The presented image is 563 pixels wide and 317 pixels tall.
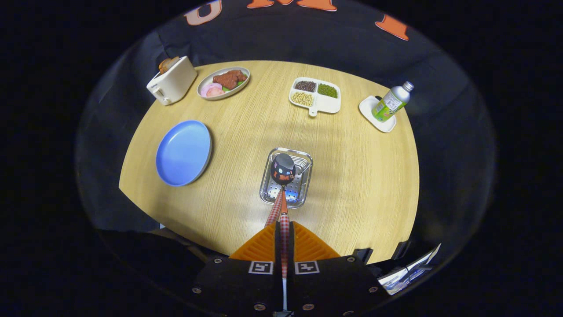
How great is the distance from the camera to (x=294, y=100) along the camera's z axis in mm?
376

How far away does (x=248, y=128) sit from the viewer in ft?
1.19

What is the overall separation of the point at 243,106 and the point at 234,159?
0.19m

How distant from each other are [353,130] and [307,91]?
0.19 metres

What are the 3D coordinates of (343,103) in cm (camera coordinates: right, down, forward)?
(18.4, -22.1, 39.1)

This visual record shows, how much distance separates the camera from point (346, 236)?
0.920 feet

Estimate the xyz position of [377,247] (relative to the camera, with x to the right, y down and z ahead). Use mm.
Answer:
(248, 256, 263)

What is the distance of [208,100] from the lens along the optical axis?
398 mm

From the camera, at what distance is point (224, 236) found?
0.929ft

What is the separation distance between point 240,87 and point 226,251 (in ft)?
1.78

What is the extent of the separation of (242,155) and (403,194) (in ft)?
1.53

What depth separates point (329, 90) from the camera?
390mm

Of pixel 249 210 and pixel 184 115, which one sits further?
pixel 184 115

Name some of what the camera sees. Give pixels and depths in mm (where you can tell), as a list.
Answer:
- spoon (283, 169)
- table (352, 176): 324 mm
- metal cutlery holder (305, 187)
- white toaster (172, 80)
- blue plate (184, 152): 335 mm
- green-labelled bottle (390, 102): 273 mm

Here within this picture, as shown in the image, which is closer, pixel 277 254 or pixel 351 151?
pixel 277 254

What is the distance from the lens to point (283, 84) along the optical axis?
416 millimetres

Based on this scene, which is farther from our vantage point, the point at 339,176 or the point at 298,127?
the point at 298,127

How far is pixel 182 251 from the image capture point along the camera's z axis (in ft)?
0.72
